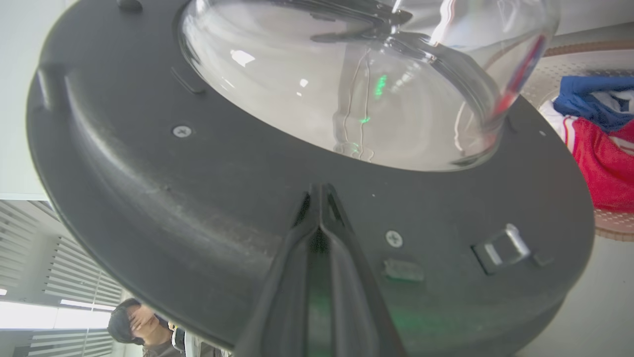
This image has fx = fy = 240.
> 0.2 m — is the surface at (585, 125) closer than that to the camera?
no
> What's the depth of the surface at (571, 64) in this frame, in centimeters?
Close to 35.4 cm.
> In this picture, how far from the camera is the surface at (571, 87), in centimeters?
About 36.9 cm.
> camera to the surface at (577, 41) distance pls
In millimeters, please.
Estimated at 316 mm.
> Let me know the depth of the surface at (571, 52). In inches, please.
12.9 in from the camera.
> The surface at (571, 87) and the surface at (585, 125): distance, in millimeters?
Roughly 75 mm in a straight line.
